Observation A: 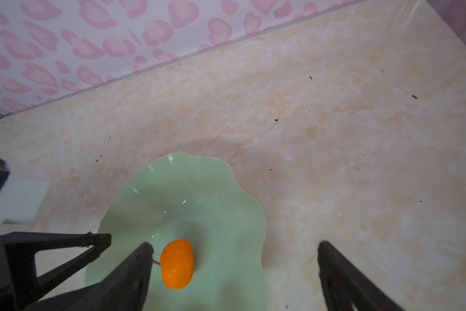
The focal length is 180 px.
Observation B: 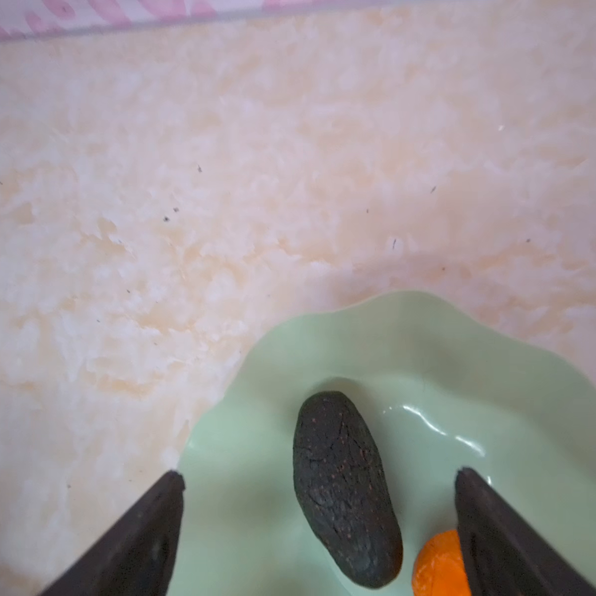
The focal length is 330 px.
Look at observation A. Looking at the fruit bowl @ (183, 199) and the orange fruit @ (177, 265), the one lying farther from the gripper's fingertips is the fruit bowl.
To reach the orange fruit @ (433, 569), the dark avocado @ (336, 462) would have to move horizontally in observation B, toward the right.
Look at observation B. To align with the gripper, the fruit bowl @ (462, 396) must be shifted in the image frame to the left.
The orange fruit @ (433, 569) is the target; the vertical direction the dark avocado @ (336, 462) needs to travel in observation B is down.
